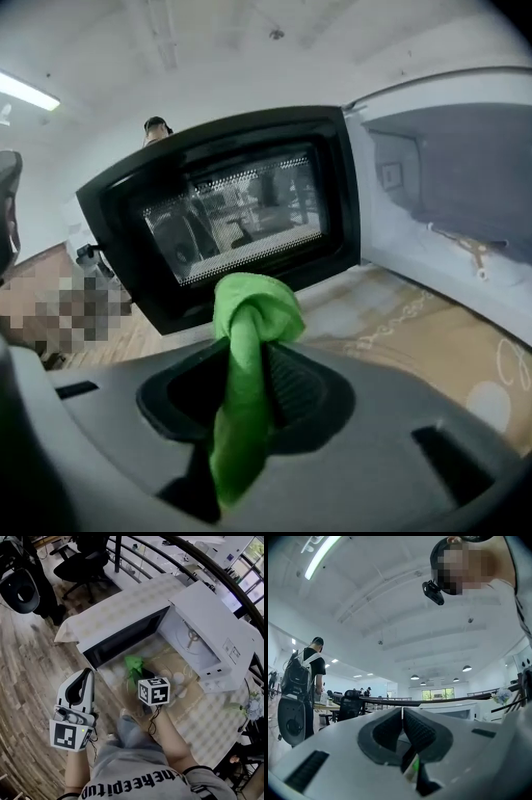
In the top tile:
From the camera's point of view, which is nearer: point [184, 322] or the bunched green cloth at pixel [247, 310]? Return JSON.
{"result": "bunched green cloth at pixel [247, 310]"}
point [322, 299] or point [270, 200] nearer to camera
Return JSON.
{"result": "point [270, 200]"}
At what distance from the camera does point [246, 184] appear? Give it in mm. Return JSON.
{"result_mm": 167}
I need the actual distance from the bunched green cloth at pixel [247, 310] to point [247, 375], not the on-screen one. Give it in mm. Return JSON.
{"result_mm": 41}
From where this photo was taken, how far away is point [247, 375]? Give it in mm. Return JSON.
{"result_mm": 86}
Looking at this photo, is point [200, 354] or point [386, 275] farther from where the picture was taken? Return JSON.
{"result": "point [386, 275]"}
